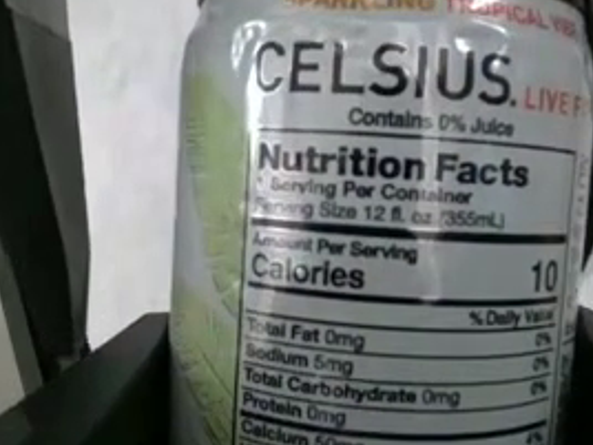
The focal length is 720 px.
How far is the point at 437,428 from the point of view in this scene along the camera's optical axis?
0.078 metres

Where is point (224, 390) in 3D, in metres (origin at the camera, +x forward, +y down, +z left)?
(0.085, 0.020, 0.008)

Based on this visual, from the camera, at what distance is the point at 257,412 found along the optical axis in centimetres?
8.2

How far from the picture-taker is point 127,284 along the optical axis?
207mm

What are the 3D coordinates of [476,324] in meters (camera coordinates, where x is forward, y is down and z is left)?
(0.079, 0.011, -0.020)

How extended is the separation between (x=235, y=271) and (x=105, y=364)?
0.061ft

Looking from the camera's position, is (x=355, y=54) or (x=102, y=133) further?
(x=102, y=133)

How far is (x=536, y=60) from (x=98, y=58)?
7.34 inches

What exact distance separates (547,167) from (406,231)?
19 millimetres

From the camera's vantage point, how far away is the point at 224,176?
3.42 inches

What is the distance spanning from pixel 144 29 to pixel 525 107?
0.181m

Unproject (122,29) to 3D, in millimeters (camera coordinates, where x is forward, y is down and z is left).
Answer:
(240, -64, 58)

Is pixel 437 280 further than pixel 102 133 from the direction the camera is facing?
No

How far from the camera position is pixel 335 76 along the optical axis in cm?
7.9

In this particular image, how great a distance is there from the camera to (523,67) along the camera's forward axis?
0.081 m

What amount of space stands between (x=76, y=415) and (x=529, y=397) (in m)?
0.051

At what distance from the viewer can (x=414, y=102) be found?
78 mm

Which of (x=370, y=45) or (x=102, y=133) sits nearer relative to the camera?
(x=370, y=45)

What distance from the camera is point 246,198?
3.33 inches

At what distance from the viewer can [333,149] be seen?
7.9cm
